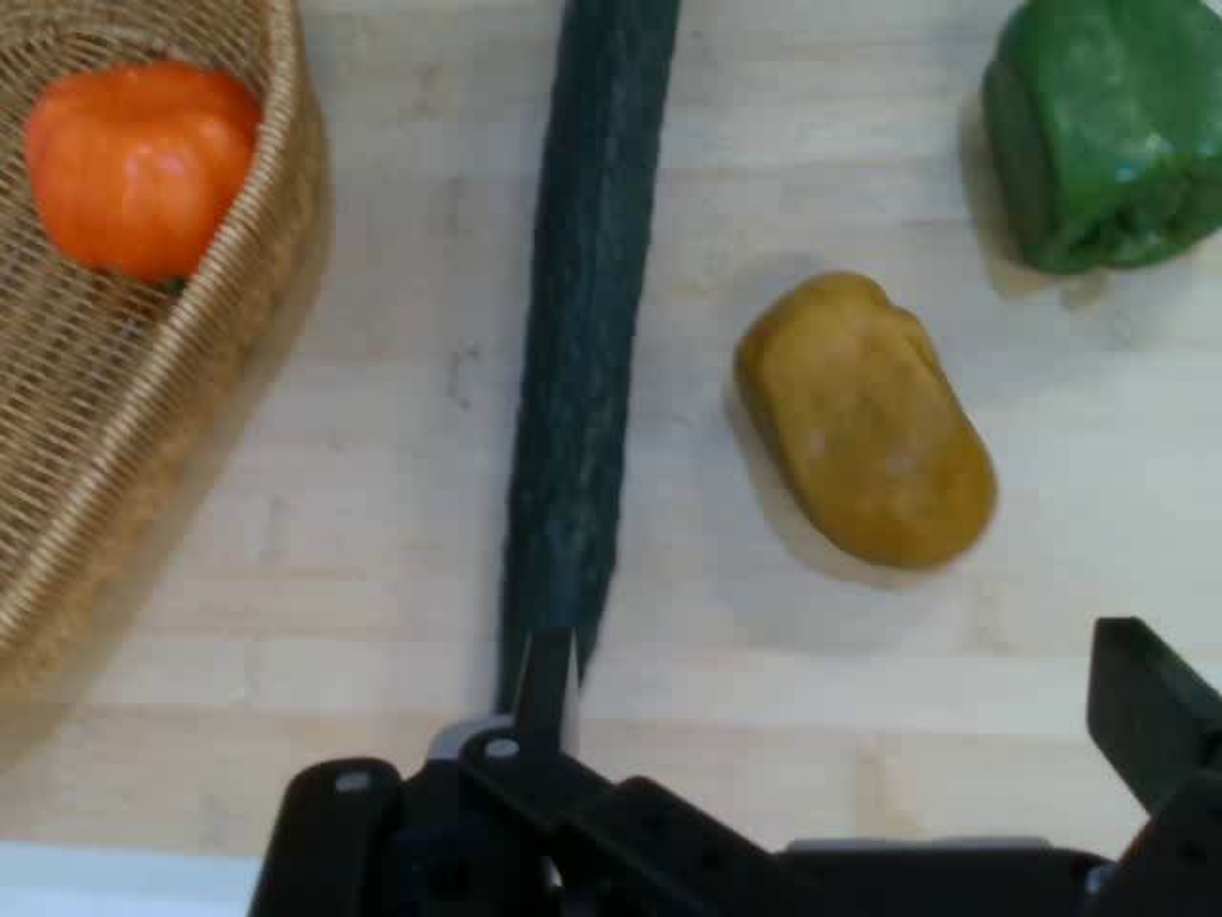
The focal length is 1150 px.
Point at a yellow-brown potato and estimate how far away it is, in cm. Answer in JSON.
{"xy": [871, 419], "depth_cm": 33.0}
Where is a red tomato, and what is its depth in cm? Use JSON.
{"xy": [140, 163], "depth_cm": 35.7}
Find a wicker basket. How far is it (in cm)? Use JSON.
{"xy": [136, 497], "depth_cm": 36.2}
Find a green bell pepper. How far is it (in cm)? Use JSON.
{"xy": [1108, 125], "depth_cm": 32.6}
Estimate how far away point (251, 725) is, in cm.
37.1
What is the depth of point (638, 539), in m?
0.37
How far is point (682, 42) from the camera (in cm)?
42.9
